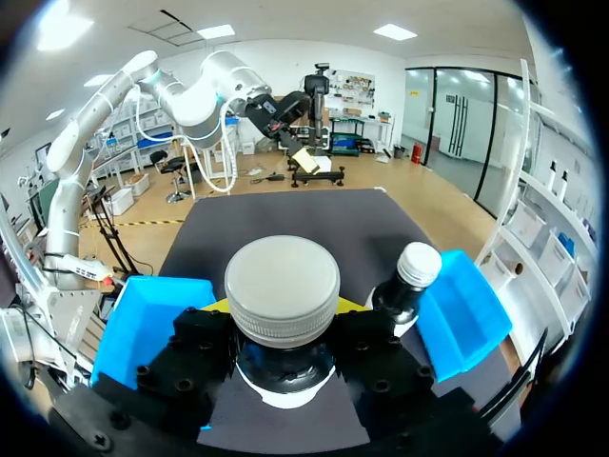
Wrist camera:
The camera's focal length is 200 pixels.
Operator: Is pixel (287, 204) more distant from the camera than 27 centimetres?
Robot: yes
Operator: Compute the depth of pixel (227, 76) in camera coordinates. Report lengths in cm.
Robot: approximately 32.3 centimetres
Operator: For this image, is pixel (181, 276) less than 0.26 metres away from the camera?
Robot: no
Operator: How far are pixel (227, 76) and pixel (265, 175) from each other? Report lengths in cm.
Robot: approximately 250.3 centimetres
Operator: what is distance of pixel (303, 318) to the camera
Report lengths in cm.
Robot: approximately 6.3 centimetres
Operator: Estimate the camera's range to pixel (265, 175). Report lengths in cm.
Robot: approximately 278.7 centimetres
